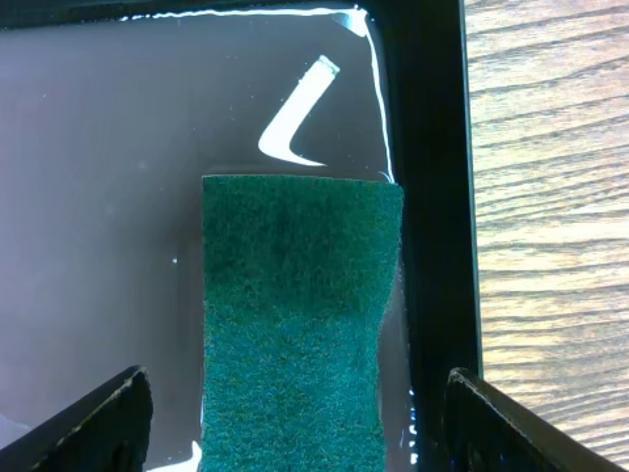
**Question:** Distance of the green sponge located at (300, 327) relative to the spot at pixel (249, 231)? Roughly is fine.
**Answer:** 3 centimeters.

**Question:** The green sponge located at (300, 327) or the spot at pixel (578, 365), which one's closer?
(A) the spot at pixel (578, 365) (B) the green sponge located at (300, 327)
**Answer:** (B)

**Question:** In the actual world, the spot at pixel (104, 81) is how far from the spot at pixel (47, 39)?
(A) 2 centimeters (B) 1 centimeter (C) 8 centimeters (D) 4 centimeters
**Answer:** (A)

**Question:** So how far away from us is the spot at pixel (63, 177) in this picture?
(A) 1 centimeter (B) 6 centimeters (C) 3 centimeters (D) 13 centimeters
**Answer:** (D)

**Question:** What depth would a depth sensor at the camera report for the spot at pixel (396, 303)?
(A) 28 centimeters (B) 15 centimeters
**Answer:** (B)

**Question:** Could you figure out which of the spot at pixel (596, 366) and the spot at pixel (104, 81) is farther away?
(A) the spot at pixel (104, 81) (B) the spot at pixel (596, 366)
**Answer:** (B)

